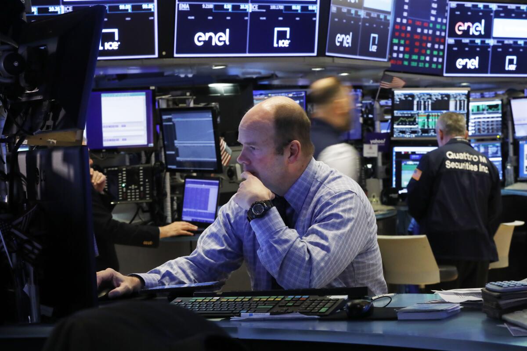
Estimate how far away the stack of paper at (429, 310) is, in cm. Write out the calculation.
Opposite edges: (397, 311), (460, 310)
True size ≈ 16.0 cm
Size in pixels = √((460 − 397)² + (311 − 310)²) = 63 px
Focal length ≈ 630 px
Depth = focal length × true size ÷ size in pixels = 630 × 16.0 ÷ 63 = 160.0 cm
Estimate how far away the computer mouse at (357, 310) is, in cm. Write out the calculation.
Opposite edges: (344, 307), (373, 307)
True size ≈ 7.3 cm
Size in pixels = 373 − 344 = 29 px
Depth = focal length × true size ÷ size in pixels = 630 × 7.3 ÷ 29 = 158.6 cm
